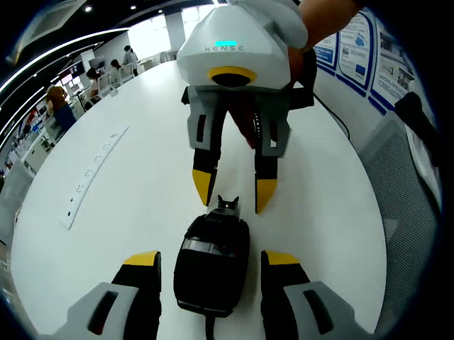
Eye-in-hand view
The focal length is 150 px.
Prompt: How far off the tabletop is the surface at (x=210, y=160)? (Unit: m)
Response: 0.061 metres

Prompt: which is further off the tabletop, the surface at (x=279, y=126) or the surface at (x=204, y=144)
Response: The surface at (x=279, y=126)

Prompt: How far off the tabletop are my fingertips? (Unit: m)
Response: 0.044 metres

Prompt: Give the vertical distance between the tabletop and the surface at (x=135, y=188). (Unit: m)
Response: 0.000 metres

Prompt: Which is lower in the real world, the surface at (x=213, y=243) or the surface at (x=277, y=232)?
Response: The surface at (x=277, y=232)

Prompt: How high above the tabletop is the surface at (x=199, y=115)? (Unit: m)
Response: 0.100 metres

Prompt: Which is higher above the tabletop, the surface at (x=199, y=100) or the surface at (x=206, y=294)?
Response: The surface at (x=199, y=100)

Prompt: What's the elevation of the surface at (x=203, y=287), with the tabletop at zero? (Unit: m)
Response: 0.082 metres

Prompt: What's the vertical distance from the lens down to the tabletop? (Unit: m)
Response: 0.171 metres

